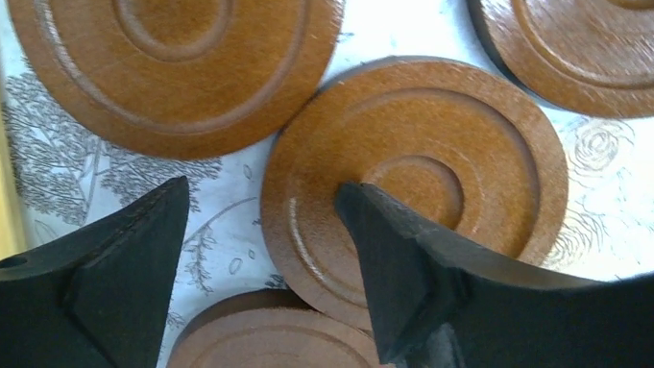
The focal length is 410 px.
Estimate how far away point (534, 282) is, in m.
0.061
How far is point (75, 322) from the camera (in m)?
0.067
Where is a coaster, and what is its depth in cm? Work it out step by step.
Position in the image: (422, 127)
Edges: (264, 236), (551, 126)
Size in pixels = √((551 - 264)² + (236 - 126)²) = 307 px
Physical size ≈ 10.8 cm
Depth = focal length × physical size / size in pixels = 410 × 10.8 / 307 = 14.4 cm
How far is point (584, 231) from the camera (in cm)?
16.1
